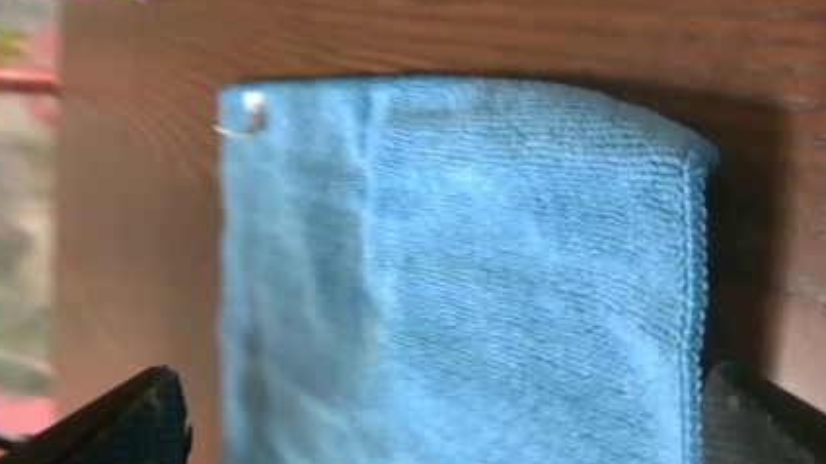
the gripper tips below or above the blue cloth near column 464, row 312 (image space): below
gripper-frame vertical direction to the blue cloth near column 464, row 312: down
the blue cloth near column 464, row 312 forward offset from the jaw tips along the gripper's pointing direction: 100 mm
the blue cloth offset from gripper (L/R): right: 9 mm
